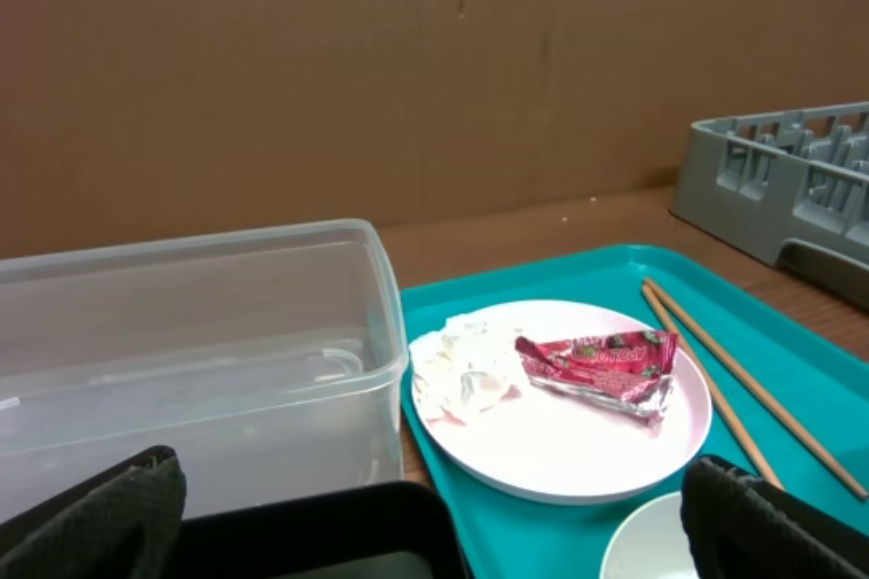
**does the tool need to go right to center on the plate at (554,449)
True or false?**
true

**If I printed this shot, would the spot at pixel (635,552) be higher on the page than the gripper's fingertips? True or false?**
false

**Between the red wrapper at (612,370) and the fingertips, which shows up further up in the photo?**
the red wrapper at (612,370)

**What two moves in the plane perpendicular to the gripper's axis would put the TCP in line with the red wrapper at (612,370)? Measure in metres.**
right 0.110 m, down 0.116 m

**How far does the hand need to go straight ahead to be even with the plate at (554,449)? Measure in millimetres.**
165 mm

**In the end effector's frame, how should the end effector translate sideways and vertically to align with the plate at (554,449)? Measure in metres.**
right 0.070 m, down 0.147 m

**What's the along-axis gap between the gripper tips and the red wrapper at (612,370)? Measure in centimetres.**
20.1 cm

